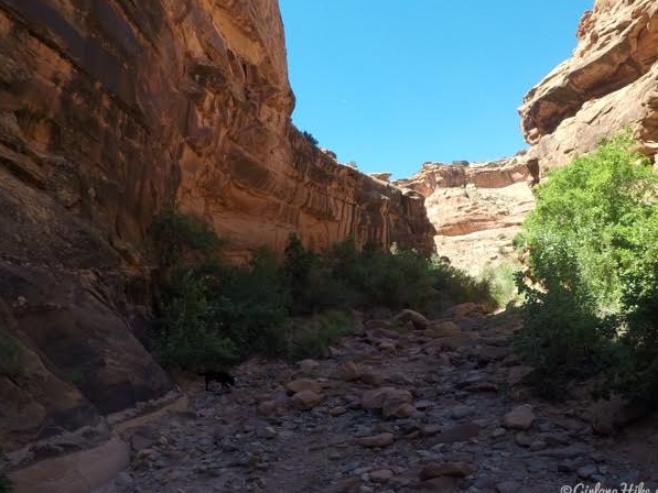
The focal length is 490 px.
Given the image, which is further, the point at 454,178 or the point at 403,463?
the point at 454,178

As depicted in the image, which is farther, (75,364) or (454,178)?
(454,178)

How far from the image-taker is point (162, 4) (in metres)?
11.9

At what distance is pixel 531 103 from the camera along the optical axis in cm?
3011

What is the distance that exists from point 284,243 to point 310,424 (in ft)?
43.3

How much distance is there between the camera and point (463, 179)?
6921 cm

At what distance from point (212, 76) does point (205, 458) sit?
35.8 ft

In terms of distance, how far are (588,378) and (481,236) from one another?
153 feet

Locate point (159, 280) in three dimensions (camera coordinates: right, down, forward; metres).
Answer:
(-3.83, 0.76, 11.17)

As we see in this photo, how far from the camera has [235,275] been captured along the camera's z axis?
1364 cm

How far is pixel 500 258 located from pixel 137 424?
38461 mm

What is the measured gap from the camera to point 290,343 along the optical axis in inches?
471

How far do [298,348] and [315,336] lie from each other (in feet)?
2.57

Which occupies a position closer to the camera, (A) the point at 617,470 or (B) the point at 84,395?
(A) the point at 617,470

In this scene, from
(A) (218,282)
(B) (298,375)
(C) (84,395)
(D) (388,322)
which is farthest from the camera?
(D) (388,322)

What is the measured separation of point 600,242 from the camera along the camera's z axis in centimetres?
1450

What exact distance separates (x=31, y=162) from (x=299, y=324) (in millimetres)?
9137

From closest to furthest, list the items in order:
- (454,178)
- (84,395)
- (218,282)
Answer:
(84,395), (218,282), (454,178)

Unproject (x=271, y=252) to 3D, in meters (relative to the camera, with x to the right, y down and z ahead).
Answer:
(-2.03, 0.21, 17.49)

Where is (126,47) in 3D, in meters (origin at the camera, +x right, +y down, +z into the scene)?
(-4.22, -4.14, 10.25)

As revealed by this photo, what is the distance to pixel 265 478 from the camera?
544 centimetres

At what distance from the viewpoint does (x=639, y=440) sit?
493 centimetres

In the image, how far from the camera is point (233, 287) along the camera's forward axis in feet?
42.3
